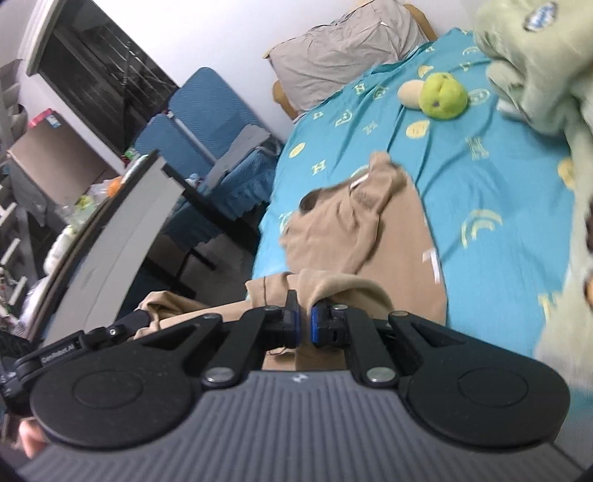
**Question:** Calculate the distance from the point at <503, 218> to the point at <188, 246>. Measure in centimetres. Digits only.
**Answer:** 158.4

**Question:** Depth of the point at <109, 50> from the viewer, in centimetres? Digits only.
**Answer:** 121.6

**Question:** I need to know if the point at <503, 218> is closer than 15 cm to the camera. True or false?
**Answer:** False.

